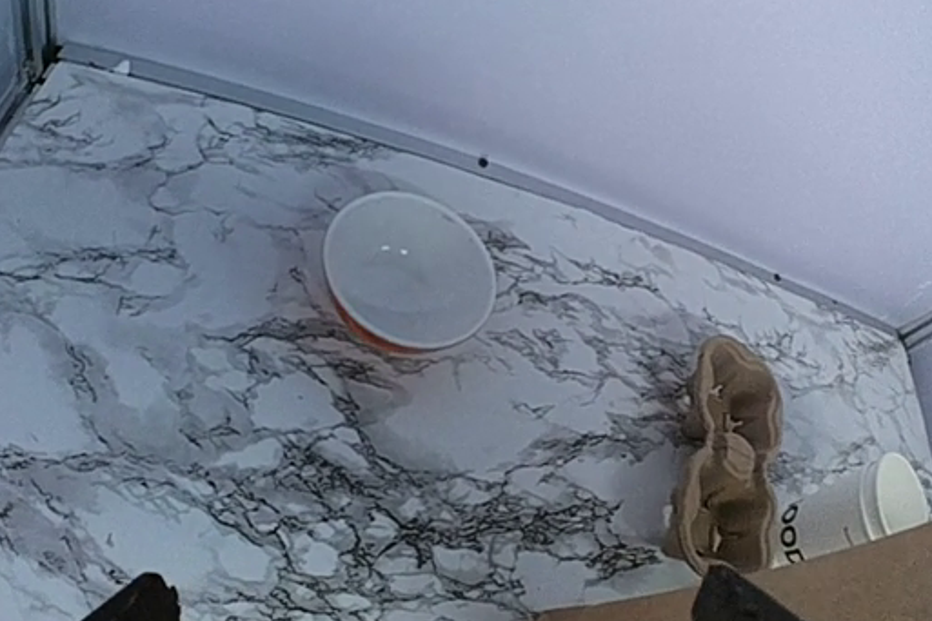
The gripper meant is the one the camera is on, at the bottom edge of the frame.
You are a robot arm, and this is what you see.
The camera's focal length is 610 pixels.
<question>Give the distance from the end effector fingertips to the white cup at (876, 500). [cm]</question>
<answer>43.8</answer>
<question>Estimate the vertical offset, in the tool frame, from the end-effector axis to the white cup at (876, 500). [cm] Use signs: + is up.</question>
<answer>-20.2</answer>
